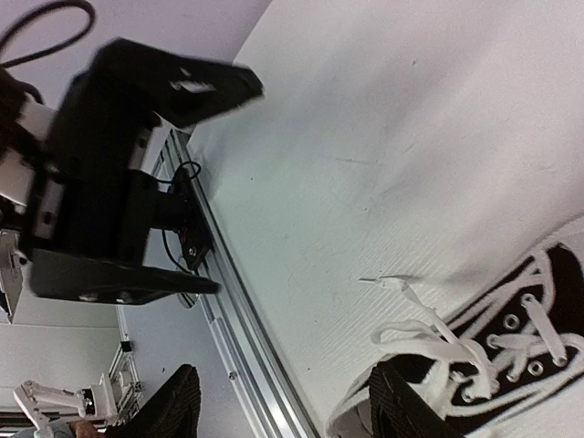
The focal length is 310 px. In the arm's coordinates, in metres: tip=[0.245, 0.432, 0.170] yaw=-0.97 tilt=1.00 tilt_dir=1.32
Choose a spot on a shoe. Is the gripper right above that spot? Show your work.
Shoe: at (507, 351)
Going straight down, the gripper lands at: (449, 320)
Offset right in the image ~ 0.053 m
Offset up in the image ~ -0.012 m
Image right, in the arm's axes = (cos(yaw), sin(yaw)) = (cos(-0.97), sin(-0.97)) = (0.565, -0.825)
Image up, in the arm's axes = (-sin(yaw), cos(yaw)) = (0.825, 0.565)
Move = offset right * image right + offset up * image up = 0.053 * (0.565, -0.825) + (-0.012) * (0.825, 0.565) = (0.020, -0.051) m
New position = tip + move = (0.245, 0.432) + (0.020, -0.051) = (0.265, 0.381) m
Distance to move = sqrt(0.020**2 + (-0.051)**2) = 0.055 m
Lined up (within 0.02 m)? 0.055 >= 0.02, so no
